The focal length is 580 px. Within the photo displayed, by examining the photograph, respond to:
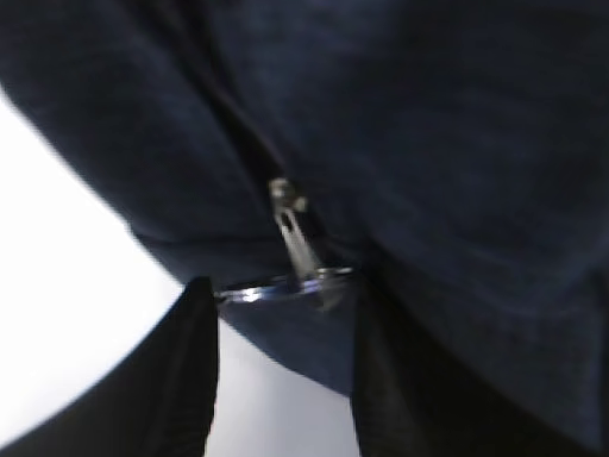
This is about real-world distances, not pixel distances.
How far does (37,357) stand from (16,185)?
12.3 cm

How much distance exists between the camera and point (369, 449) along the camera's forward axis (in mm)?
104

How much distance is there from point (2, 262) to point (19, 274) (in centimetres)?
1.8

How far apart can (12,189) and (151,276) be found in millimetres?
137

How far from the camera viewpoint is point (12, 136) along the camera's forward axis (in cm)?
36.7

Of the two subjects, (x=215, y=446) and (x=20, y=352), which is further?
(x=20, y=352)

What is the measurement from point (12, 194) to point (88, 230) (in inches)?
3.05

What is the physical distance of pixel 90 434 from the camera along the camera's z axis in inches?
2.68

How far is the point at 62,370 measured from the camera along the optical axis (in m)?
0.249

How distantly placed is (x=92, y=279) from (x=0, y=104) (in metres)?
0.200

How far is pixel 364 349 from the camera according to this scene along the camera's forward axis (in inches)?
4.05

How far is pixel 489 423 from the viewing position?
0.072 m

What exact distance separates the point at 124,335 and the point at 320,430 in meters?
0.098

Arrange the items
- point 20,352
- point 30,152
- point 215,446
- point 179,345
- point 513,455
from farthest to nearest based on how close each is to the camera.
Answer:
point 30,152, point 20,352, point 215,446, point 179,345, point 513,455

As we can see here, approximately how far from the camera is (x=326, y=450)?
0.619ft

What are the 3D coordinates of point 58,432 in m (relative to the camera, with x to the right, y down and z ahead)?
(-0.028, 0.023, 0.069)

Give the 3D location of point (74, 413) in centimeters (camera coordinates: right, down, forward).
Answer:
(-2.8, 2.3, 7.3)

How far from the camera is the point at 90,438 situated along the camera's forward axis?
2.66 inches

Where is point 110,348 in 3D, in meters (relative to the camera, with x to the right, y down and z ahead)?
(-0.081, 0.050, 0.245)

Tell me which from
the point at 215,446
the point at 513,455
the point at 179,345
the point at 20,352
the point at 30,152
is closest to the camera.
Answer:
the point at 513,455

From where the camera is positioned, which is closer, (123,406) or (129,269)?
(123,406)

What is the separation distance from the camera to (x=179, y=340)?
91mm

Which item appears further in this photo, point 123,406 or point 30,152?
point 30,152
